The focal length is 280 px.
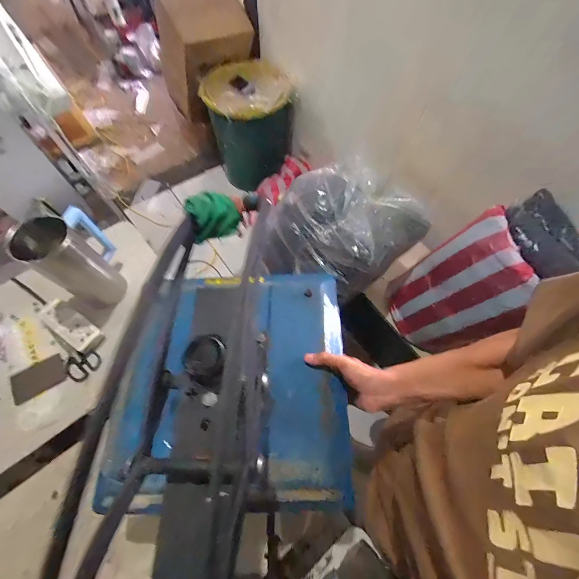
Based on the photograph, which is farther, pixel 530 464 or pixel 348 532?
pixel 348 532

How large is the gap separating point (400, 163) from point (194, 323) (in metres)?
1.580

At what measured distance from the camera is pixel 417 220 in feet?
2.972

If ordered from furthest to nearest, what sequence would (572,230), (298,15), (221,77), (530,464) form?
(221,77), (298,15), (572,230), (530,464)

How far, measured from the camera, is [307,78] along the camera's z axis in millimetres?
1385

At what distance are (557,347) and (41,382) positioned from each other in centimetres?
87.8

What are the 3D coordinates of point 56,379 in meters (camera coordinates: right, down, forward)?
(-0.499, 0.194, 0.612)

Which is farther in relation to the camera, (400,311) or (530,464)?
(400,311)

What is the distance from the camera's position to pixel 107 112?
2062 mm

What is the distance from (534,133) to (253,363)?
3.654ft

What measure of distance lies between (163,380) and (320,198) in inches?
24.71

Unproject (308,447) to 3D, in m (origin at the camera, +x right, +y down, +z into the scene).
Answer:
(0.029, 0.235, 0.414)

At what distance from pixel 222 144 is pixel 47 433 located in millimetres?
1637

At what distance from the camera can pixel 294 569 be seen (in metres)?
0.479

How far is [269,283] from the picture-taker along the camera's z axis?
0.517m

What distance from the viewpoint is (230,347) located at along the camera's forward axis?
1.494 ft

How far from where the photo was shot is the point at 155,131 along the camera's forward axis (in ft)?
7.059

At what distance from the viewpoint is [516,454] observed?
0.208 meters

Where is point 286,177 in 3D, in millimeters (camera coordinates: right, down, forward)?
(-13, -635, 1649)

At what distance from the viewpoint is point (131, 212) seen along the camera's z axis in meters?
1.636

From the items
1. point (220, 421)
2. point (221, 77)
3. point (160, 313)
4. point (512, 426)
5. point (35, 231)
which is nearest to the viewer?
point (512, 426)

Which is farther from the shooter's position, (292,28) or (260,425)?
(292,28)

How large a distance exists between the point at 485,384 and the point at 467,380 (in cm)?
2.0
